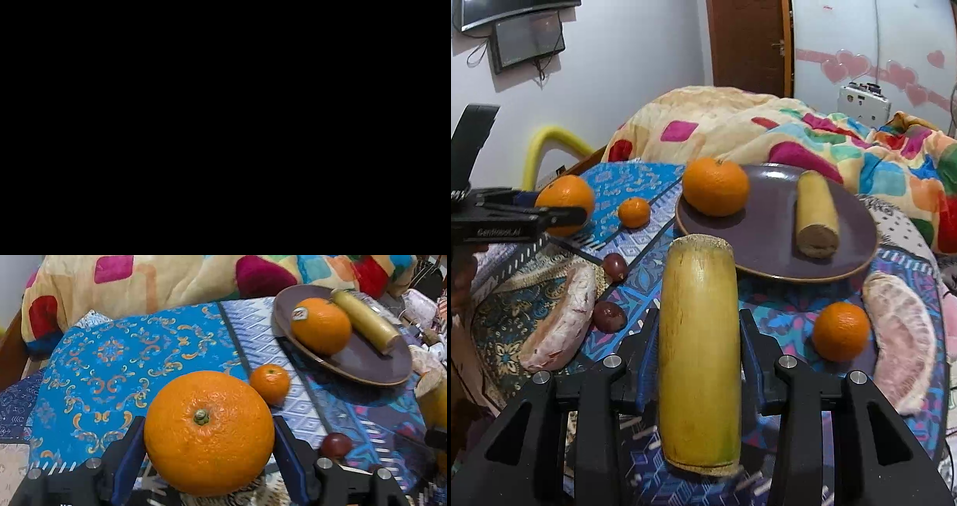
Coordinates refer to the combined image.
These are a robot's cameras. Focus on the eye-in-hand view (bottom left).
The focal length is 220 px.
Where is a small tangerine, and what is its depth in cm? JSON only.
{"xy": [270, 383], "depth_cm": 16.0}
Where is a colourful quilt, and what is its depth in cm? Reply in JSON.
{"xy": [209, 259], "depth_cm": 42.4}
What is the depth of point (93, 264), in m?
0.421
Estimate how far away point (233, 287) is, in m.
0.418
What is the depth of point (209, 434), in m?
0.085
